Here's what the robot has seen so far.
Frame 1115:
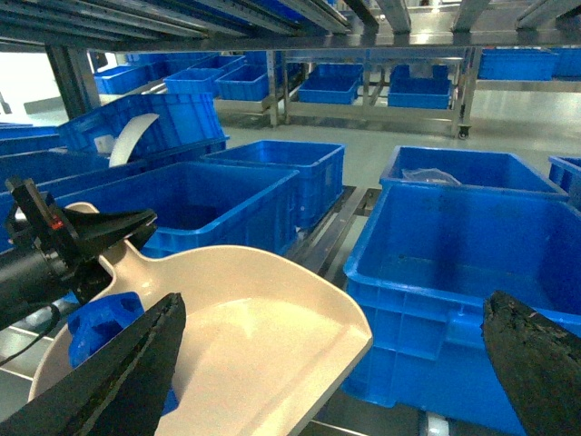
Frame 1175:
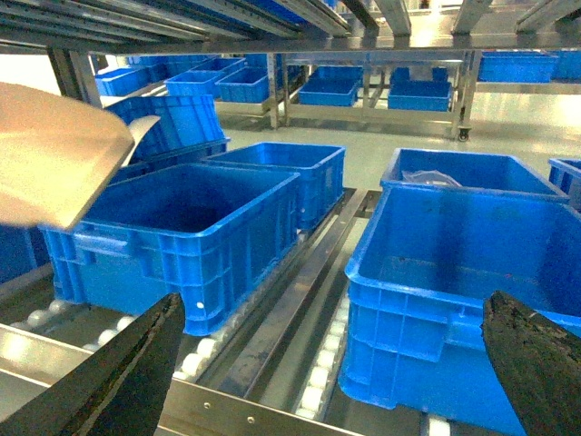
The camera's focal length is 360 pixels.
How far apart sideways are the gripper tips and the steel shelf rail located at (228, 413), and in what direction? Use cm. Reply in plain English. 9.2 centimeters left, roughly.
